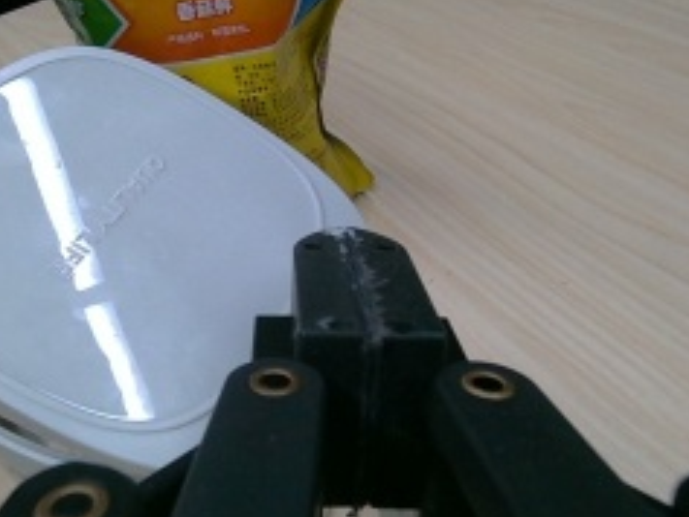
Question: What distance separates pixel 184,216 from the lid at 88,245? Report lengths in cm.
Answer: 2.0 cm

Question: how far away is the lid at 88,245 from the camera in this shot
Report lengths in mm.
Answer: 118 mm

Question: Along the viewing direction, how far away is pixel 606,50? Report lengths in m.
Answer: 0.382 m

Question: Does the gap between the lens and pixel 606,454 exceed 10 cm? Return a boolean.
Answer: true

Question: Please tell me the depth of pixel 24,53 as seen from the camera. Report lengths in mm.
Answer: 435 mm

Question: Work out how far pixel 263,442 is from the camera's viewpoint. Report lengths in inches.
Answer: 2.4 in

